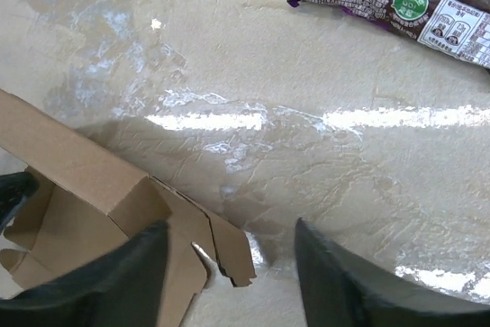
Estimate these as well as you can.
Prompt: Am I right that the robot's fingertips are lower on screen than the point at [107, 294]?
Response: No

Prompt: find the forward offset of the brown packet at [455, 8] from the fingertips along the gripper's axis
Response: About 7.7 centimetres

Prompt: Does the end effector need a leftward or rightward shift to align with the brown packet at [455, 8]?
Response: Right

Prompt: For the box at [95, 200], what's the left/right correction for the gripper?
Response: 5.4 centimetres to the left

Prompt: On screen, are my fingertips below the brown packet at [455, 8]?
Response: Yes

